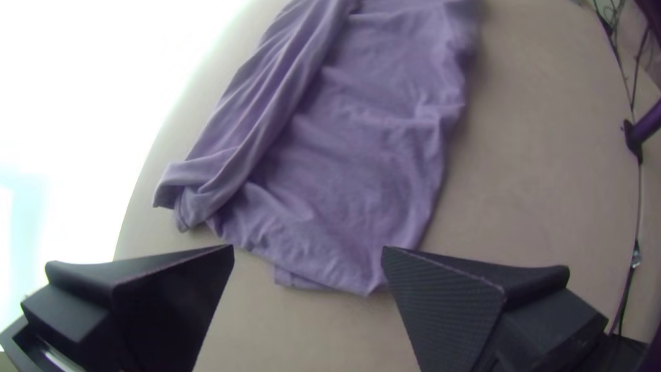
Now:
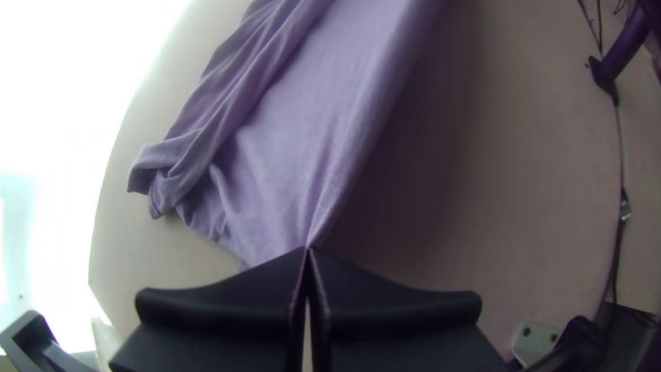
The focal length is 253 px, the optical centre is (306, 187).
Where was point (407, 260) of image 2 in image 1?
hidden
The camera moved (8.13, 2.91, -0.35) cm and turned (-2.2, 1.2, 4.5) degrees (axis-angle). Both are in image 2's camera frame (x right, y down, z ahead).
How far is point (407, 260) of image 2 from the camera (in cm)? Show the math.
In image 1: hidden, so can't triangulate
Depth ≈ 17.9 cm
